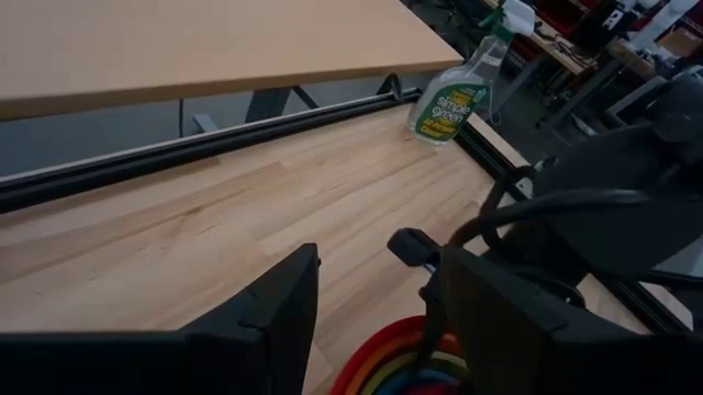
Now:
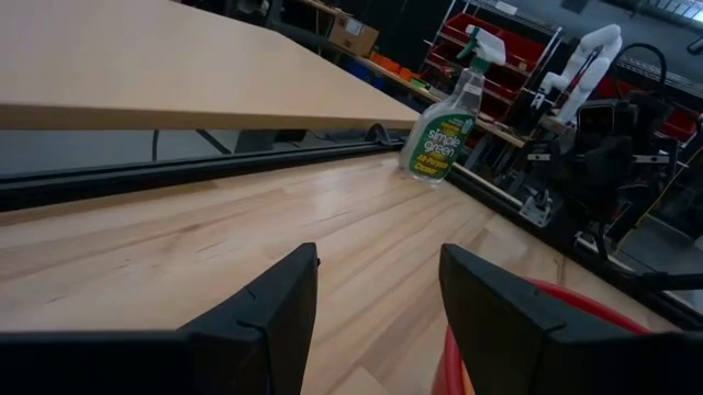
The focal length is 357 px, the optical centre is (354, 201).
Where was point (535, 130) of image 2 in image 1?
[600, 54]
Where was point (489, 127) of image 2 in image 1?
[546, 46]
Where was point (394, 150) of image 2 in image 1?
[407, 103]
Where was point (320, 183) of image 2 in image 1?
[318, 153]
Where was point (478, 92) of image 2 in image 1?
[496, 63]
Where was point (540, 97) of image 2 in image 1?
[618, 15]
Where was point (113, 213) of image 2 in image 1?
[132, 197]
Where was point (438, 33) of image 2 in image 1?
out of view
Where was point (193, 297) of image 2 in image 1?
[190, 278]
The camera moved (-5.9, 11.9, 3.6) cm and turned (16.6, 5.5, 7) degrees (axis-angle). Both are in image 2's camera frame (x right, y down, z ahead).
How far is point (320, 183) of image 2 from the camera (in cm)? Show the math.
Match in image 1: (318, 153)
Lens distortion: small
Without the rotation = (318, 153) rotated by (-16.6, -5.5, -7) degrees = (283, 264)
Disparity in y = 264 - 183 = 81 px
Pixels from centre = 264 - 201 = 63 px
Depth = (focal length * move down - pixels from centre * move ahead) / disparity = (357 * 11.9 - 63 * 3.6) / 81 = (4248.3 - 226.8) / 81 = 4021.5 / 81 = 49.6 cm
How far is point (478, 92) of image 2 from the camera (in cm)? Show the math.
Match in image 1: (496, 63)
Lens distortion: small
Without the rotation = (496, 63) rotated by (-16.6, -5.5, -7) degrees = (439, 162)
Disparity in y = 162 - 92 = 70 px
Pixels from centre = 162 - 201 = -39 px
Depth = (focal length * move down - pixels from centre * move ahead) / disparity = (357 * 11.9 - (-39) * 3.6) / 70 = (4248.3 - (-140.4)) / 70 = 4388.7 / 70 = 62.7 cm
